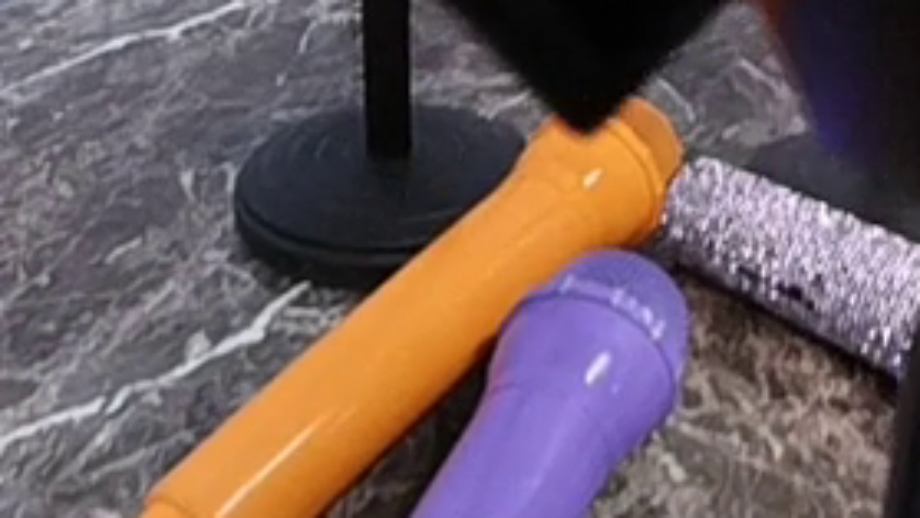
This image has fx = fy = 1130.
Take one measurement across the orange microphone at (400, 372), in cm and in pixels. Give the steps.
True span ≈ 3.1 cm
Endpoints: (350, 318), (431, 405)
Apparent span = sqrt((431 - 350)^2 + (405 - 318)^2) = 119 px
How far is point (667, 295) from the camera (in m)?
0.29
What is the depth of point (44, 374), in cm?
32.0
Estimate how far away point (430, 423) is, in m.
0.31
